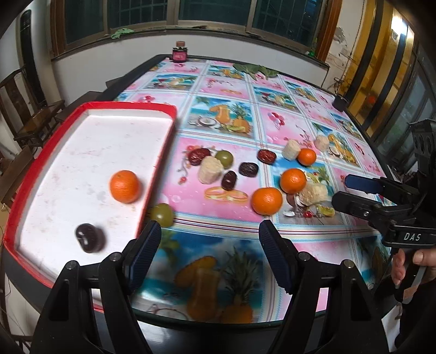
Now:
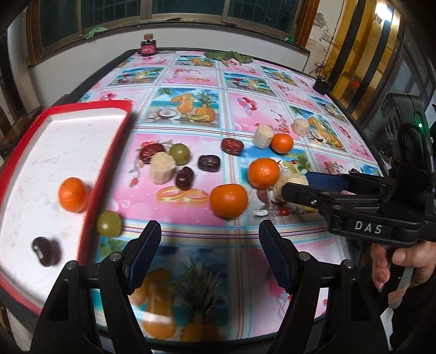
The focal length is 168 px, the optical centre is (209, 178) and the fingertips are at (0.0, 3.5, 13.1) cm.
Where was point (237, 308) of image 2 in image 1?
[270, 292]
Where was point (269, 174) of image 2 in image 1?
[298, 182]
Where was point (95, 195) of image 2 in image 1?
[151, 188]
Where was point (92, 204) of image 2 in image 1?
[148, 196]
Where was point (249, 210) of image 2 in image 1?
[280, 211]
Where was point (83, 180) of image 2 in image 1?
[136, 174]
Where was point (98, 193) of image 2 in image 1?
[152, 187]
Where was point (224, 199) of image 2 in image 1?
[266, 200]
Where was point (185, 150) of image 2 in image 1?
[229, 156]
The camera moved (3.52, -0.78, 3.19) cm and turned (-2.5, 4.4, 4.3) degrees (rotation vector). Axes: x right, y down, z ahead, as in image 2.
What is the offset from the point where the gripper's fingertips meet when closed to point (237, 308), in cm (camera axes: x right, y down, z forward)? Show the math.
In image 1: (270, 292)
Lens distortion: too large to triangulate
Depth by eye ≈ 11.3 cm
Right of the camera ≈ 2.5 cm
Down from the camera ≈ 11.4 cm
From the fingertips = (right, down, depth) - fingertips = (2.5, 11.4, 11.3) - (0.0, 3.5, 13.1) = (2.5, 7.9, -1.8) cm
Between the fingers? no
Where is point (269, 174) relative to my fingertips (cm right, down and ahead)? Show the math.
In image 1: (298, 182)
Lens distortion: too large to triangulate
Depth by eye ≈ 16.9 cm
Right of the camera ≈ 6.4 cm
Down from the camera ≈ -0.4 cm
From the fingertips = (right, down, depth) - fingertips = (6.4, -0.4, 16.9) - (0.0, 3.5, 13.1) = (6.4, -3.9, 3.8) cm
Between the fingers? no
